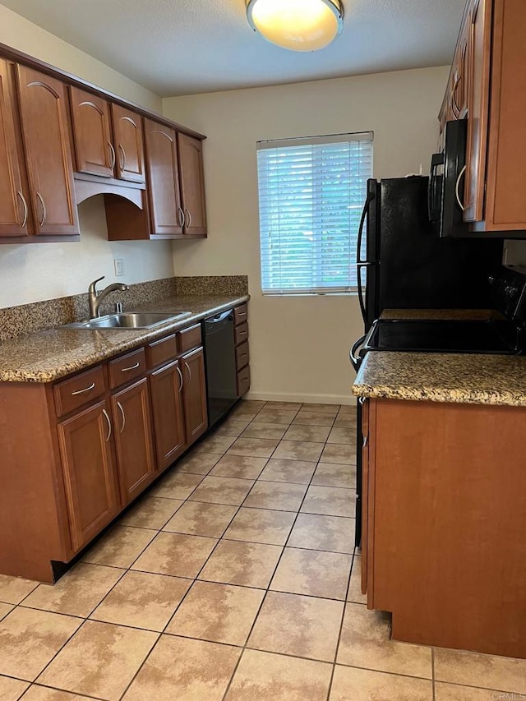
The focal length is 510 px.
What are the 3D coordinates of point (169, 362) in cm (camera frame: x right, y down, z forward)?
(-54, 7, 293)

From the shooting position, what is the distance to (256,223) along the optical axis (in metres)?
4.14

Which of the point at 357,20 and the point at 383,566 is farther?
the point at 357,20

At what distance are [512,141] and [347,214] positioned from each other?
2539 millimetres

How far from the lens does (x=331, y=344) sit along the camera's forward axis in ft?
13.7

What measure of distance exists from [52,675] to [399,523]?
123 cm

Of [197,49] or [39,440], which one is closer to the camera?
[39,440]

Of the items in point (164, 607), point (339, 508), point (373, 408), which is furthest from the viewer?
point (339, 508)

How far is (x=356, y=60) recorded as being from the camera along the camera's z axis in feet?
11.1

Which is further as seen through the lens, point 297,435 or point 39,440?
point 297,435

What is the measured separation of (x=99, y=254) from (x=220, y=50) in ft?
4.81

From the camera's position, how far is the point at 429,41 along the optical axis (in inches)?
121

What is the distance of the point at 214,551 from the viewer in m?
2.30

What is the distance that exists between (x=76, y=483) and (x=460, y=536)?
1479mm

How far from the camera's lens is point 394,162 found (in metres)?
3.76

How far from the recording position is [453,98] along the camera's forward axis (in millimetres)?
2312

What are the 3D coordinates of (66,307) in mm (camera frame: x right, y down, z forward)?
(-1149, -250, 2971)

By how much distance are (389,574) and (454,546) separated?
0.24m

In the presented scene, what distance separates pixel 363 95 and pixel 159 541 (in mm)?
3303

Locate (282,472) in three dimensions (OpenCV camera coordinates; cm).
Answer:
(12, 73, 305)

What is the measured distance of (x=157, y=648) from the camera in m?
1.75

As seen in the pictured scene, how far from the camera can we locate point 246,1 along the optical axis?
97.3 inches

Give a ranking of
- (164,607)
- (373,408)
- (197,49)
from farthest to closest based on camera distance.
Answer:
1. (197,49)
2. (164,607)
3. (373,408)
